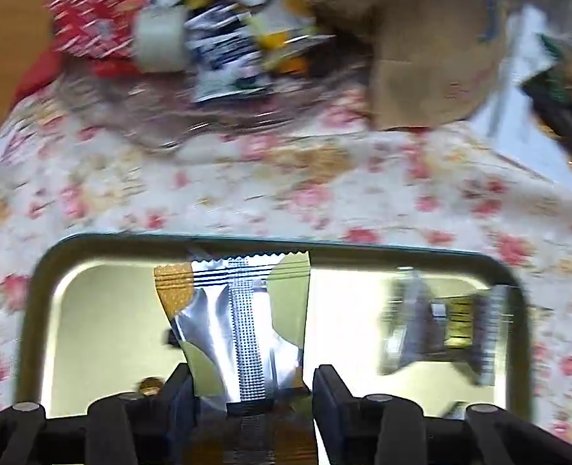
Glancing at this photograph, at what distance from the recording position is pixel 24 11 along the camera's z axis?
738mm

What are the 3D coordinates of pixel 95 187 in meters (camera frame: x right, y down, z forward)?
(-0.126, -0.031, 0.301)

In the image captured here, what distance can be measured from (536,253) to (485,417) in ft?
0.871

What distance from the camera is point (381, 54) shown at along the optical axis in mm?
284

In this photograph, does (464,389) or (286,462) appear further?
(464,389)

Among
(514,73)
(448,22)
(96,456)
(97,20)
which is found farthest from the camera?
(514,73)

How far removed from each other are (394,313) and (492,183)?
4.34 inches

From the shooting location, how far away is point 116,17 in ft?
1.075

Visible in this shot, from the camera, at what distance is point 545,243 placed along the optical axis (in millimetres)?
315

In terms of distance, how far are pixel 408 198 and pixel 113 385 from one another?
8.87 inches

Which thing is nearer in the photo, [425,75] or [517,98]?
[425,75]

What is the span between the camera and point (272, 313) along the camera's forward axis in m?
0.139

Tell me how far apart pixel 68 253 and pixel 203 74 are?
150 millimetres

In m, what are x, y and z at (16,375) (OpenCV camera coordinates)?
(-0.152, 0.079, 0.232)

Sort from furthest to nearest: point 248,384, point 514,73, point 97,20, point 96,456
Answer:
point 514,73, point 97,20, point 248,384, point 96,456

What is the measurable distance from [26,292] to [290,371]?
0.192m

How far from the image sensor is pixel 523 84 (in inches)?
13.31

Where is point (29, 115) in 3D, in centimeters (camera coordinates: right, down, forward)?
(-19.1, -9.1, 31.9)

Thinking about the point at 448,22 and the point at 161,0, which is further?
the point at 161,0

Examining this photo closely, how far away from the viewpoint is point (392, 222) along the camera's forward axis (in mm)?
315

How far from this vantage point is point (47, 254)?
10.24 inches

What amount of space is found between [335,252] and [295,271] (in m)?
0.147

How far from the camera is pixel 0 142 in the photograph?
12.54 inches
